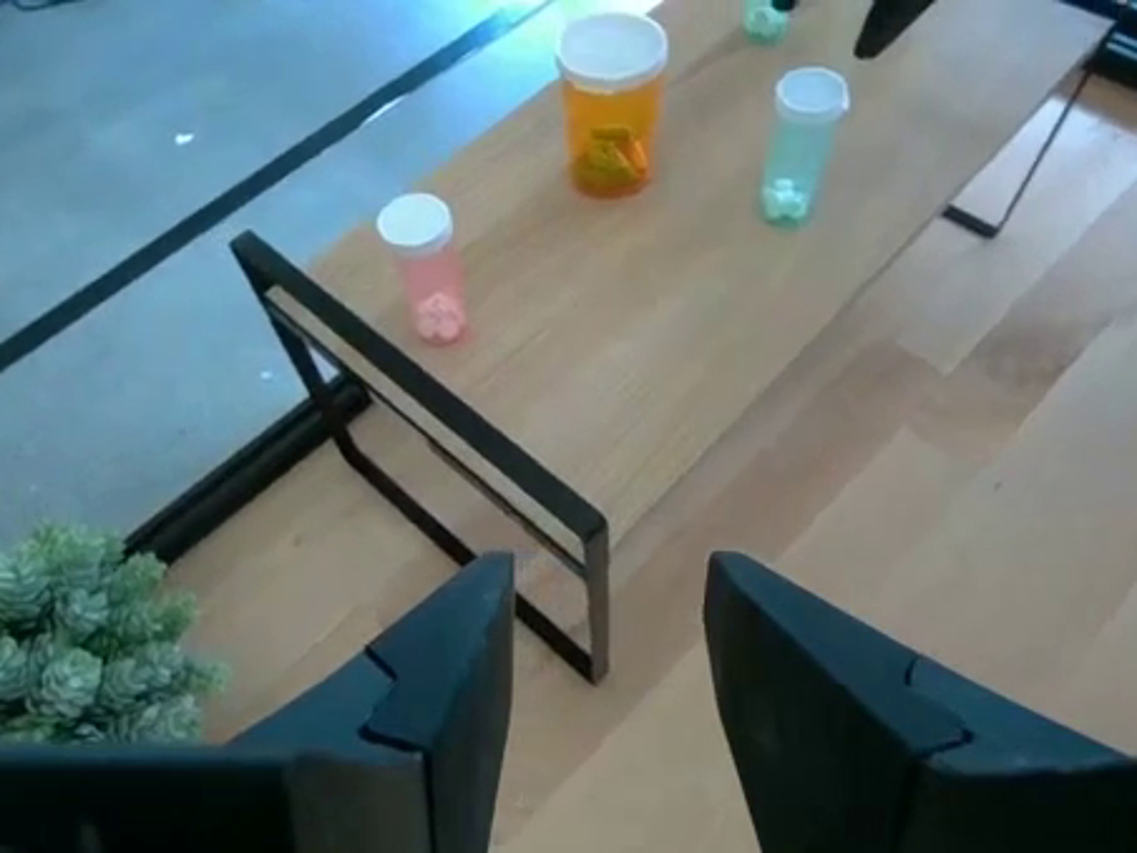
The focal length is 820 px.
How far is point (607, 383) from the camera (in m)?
0.325
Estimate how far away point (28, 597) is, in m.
0.311
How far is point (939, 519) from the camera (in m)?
0.442
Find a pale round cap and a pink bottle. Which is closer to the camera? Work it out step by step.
Pale round cap: pixel (615, 41), depth: about 32.8 cm
Pink bottle: pixel (413, 217), depth: about 29.2 cm
Compare the depths: 29.2 < 32.8
Answer: pink bottle
